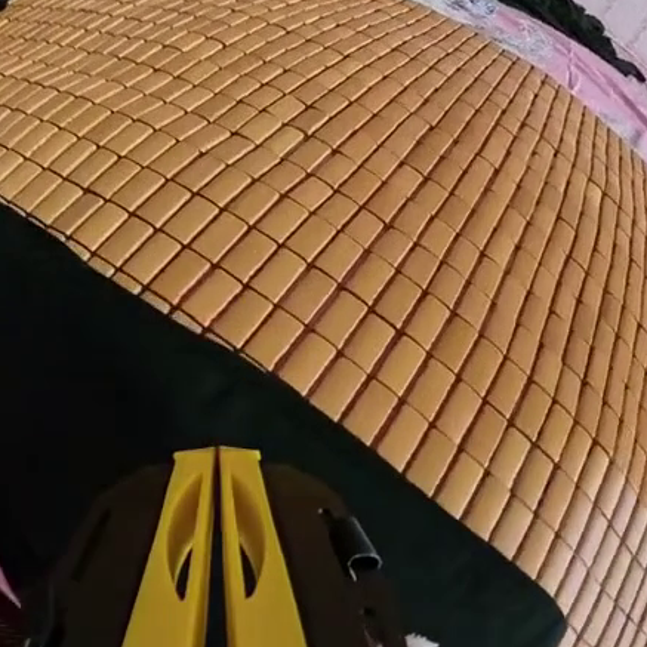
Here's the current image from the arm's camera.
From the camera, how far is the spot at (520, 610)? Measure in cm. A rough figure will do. 28 centimeters
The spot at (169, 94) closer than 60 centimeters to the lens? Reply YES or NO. YES
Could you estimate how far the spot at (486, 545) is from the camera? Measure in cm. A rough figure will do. 30 centimeters
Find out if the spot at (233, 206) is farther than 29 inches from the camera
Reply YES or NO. NO
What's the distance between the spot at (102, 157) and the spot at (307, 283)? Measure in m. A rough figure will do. 0.25 meters
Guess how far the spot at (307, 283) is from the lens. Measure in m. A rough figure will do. 0.37 meters
